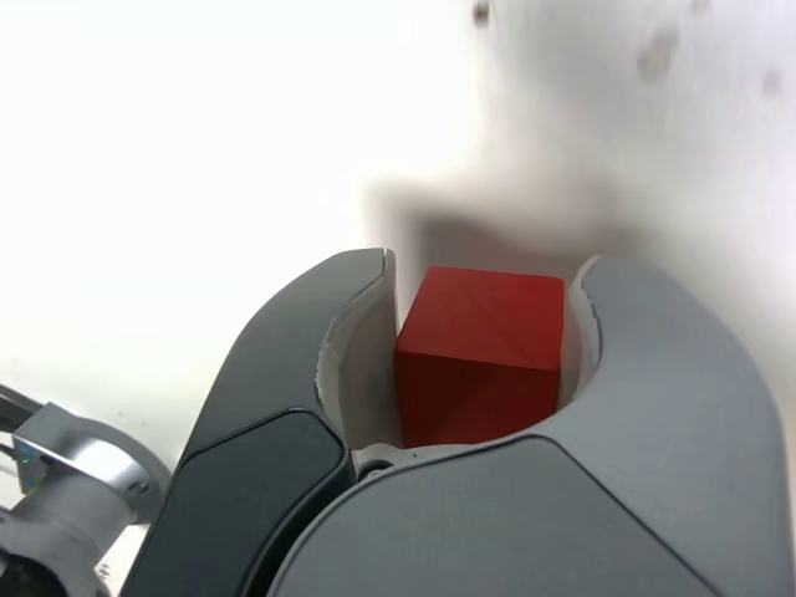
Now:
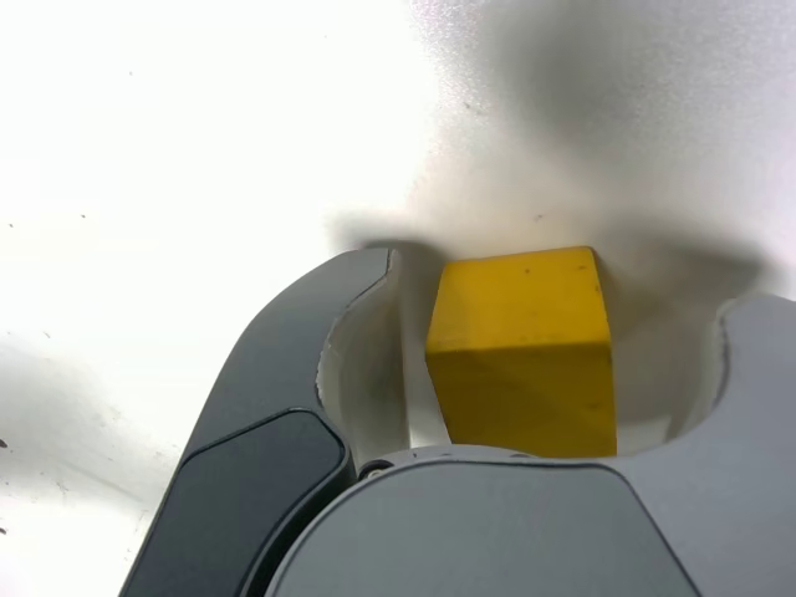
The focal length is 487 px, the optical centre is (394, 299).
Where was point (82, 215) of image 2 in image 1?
hidden
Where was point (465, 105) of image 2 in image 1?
out of view
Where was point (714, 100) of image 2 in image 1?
out of view
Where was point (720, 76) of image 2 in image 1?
out of view
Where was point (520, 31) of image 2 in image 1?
out of view
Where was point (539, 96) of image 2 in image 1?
out of view
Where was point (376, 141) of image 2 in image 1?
out of view
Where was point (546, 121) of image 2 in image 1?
out of view
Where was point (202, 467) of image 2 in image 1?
on the gripper
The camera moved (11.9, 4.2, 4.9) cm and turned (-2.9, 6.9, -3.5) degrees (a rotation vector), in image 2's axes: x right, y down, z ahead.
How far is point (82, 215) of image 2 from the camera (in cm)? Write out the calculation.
Match in image 1: hidden, so can't triangulate
Estimated depth ≈ 16.2 cm
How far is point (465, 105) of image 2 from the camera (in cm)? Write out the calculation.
Match in image 1: out of view, so can't triangulate
Estimated depth ≈ 11.6 cm
